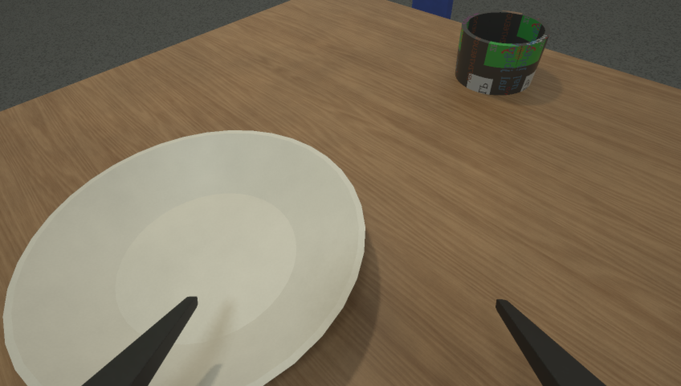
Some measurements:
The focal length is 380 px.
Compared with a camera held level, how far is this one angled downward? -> roughly 46°
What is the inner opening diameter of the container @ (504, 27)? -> roughly 2 inches
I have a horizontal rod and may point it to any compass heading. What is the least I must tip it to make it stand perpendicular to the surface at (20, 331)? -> roughly 55°
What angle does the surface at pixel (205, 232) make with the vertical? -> roughly 90°
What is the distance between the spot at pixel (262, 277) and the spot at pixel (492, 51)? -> roughly 9 inches
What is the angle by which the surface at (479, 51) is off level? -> roughly 89°
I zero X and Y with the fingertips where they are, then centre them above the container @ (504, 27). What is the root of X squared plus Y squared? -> roughly 10 inches
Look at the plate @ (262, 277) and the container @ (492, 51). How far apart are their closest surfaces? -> roughly 6 inches
